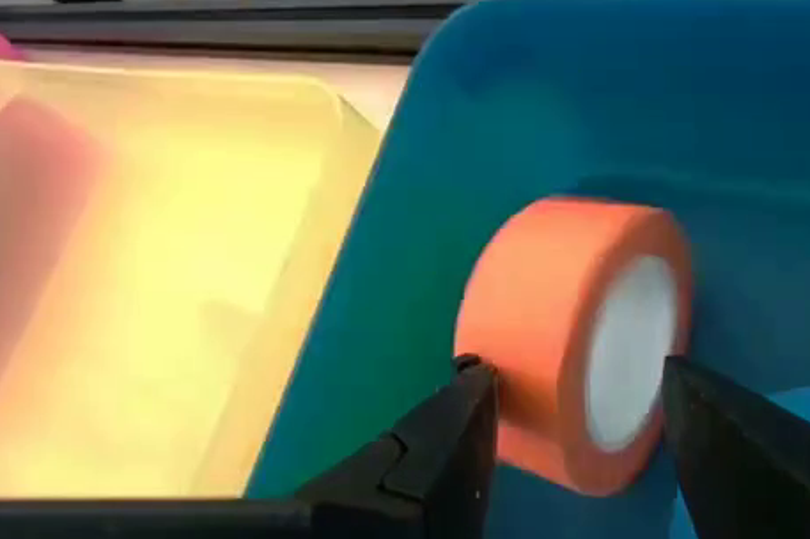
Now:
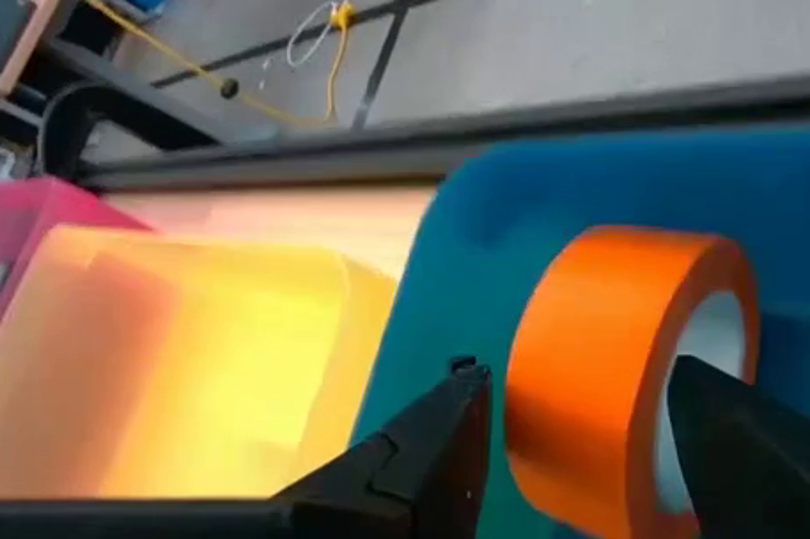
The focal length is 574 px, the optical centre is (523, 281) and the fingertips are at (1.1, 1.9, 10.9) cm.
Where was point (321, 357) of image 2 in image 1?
[296, 210]
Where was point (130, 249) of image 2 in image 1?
[58, 91]
